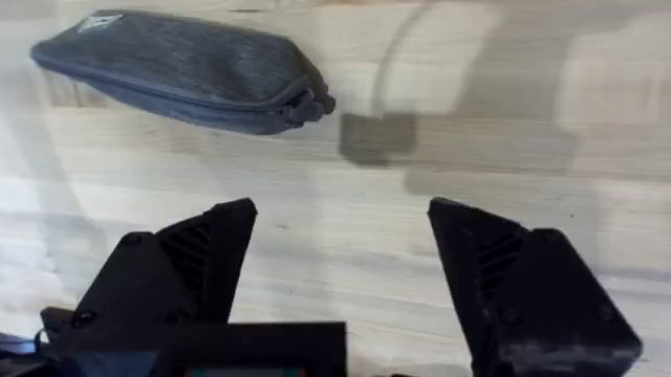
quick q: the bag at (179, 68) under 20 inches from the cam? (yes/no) yes
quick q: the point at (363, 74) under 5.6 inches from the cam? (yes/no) no
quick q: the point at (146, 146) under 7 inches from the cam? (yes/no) no
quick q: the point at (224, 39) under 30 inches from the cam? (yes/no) yes
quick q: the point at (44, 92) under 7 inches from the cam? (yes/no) no
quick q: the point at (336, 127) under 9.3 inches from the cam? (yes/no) no
